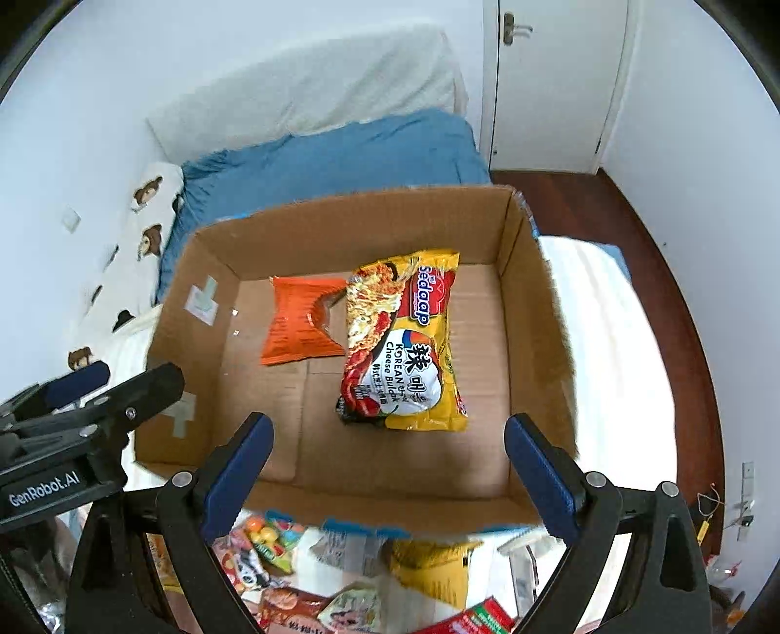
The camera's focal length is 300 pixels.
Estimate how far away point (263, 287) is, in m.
0.369
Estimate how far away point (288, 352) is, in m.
0.312
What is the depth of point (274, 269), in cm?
35.0
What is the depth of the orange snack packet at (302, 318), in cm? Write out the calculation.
Actual size ≈ 9.2 cm
Endpoints: (302, 360), (304, 277)
Apparent size = sqrt((304 - 302)^2 + (360 - 277)^2) = 83 px
Depth = focal length * actual size / apparent size = 300 * 9.2 / 83 = 33.3 cm
